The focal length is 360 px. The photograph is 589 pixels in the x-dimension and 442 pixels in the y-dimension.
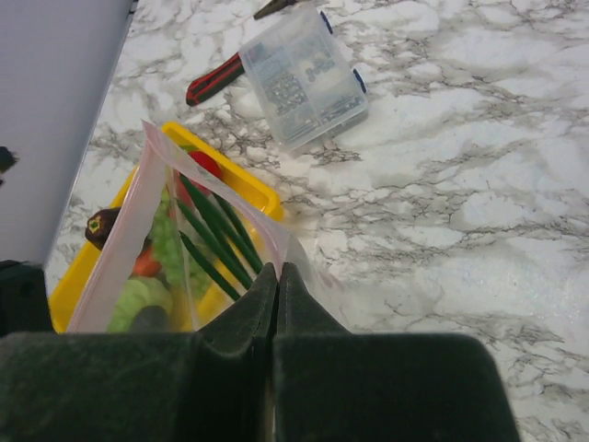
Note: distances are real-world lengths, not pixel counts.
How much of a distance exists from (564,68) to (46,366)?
1.833ft

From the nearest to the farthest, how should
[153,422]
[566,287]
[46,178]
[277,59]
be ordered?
[153,422]
[566,287]
[277,59]
[46,178]

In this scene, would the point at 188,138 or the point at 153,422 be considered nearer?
the point at 153,422

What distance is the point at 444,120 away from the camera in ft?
1.529

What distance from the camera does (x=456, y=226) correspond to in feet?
1.426

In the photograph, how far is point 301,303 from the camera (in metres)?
0.099

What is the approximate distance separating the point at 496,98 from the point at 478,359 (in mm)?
505

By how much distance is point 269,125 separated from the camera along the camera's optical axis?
526 millimetres

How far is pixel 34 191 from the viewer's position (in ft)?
2.245

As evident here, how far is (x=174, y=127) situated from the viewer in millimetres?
550

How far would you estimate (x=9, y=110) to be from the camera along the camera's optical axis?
0.626 m

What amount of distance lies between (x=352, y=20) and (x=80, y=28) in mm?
545

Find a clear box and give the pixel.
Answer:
[299, 78]

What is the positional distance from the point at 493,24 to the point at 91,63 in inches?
29.16

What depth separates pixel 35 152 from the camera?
2.213ft

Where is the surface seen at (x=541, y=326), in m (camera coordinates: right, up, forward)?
(0.262, -0.111, 0.382)

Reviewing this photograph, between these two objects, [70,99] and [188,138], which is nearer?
[188,138]

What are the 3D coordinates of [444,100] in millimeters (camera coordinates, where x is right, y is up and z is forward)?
(193, 160, 471)
